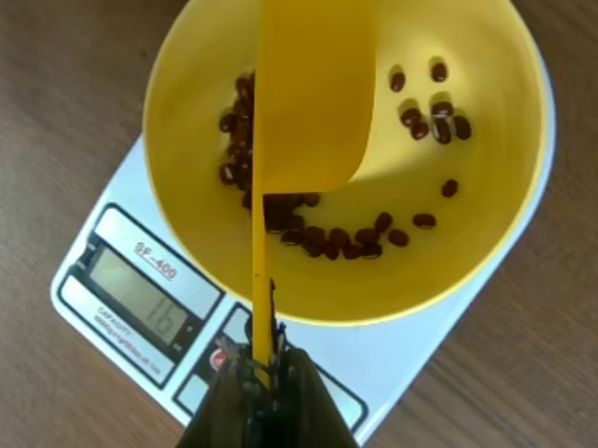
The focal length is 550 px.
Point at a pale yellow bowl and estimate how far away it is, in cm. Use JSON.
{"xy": [447, 21], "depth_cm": 18.0}
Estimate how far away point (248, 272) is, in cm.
17.6
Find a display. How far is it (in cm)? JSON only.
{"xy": [115, 275], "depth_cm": 24.6}
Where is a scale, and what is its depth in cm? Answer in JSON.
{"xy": [137, 300], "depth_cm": 24.3}
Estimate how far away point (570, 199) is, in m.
0.221
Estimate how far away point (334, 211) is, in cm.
20.6
